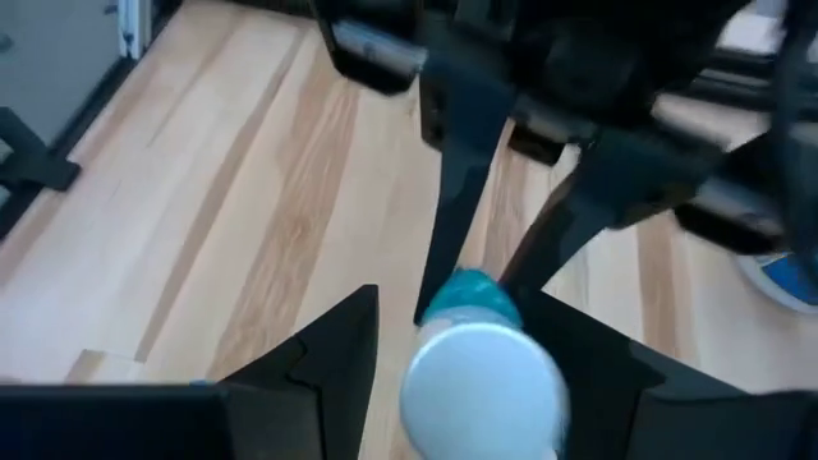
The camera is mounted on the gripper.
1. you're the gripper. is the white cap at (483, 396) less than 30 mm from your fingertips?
No.
